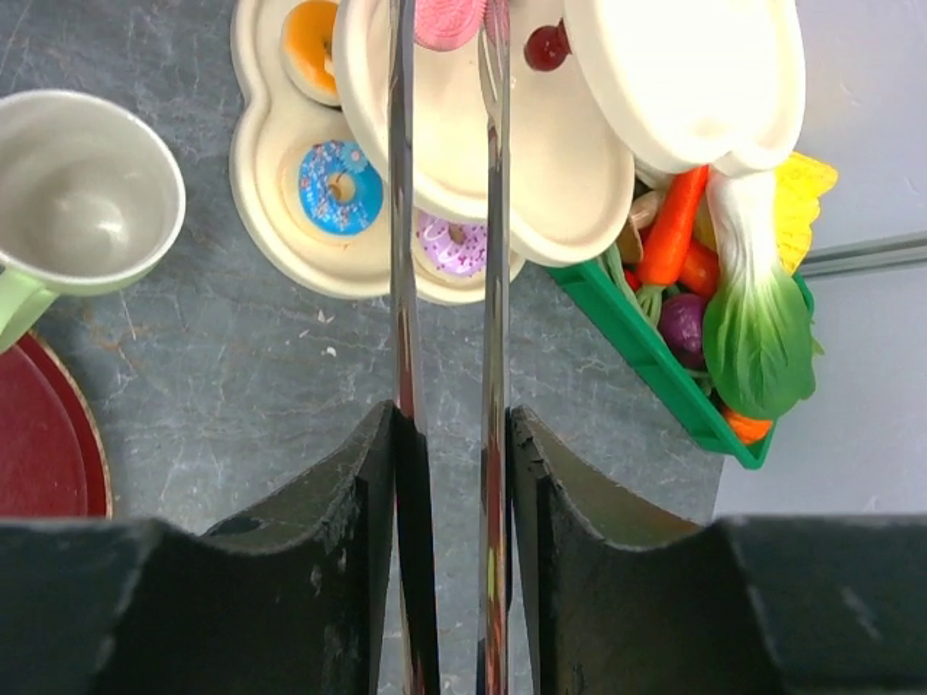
Does reaching the pink pastry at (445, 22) with the camera take a longer move than reaching the blue donut at (336, 158)?
=> No
First claim: the purple donut at (455, 246) is not nearer the camera than the pink pastry. Second claim: the pink pastry is not nearer the camera than the purple donut at (455, 246). Which is mistaken, the second claim or the first claim?
=> The second claim
